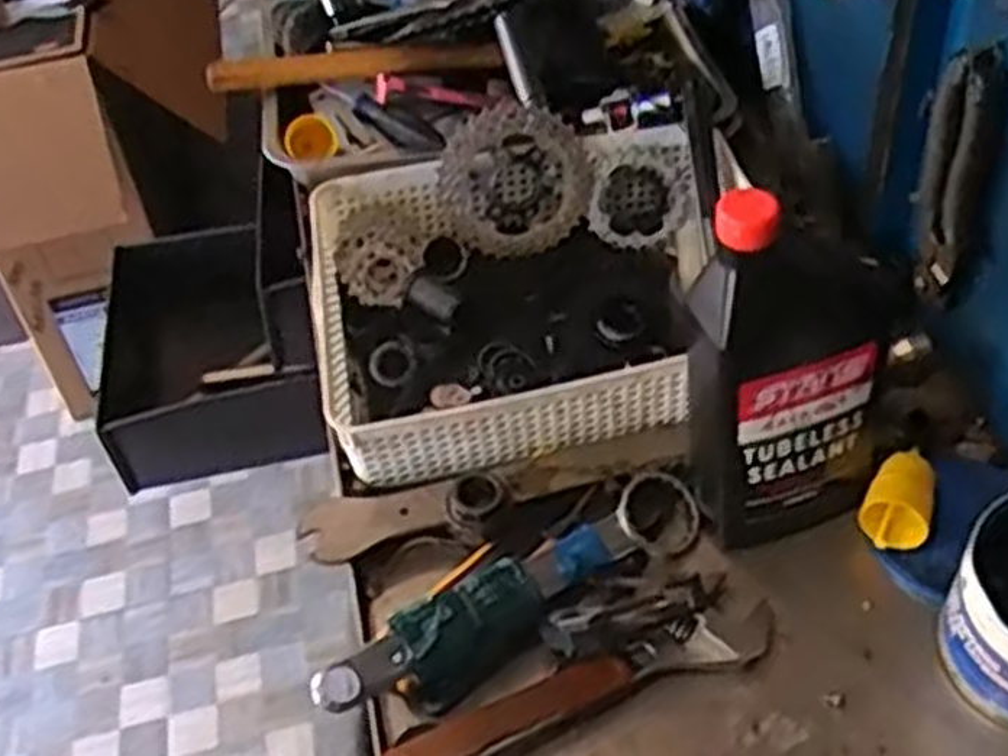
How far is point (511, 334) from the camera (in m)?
0.758
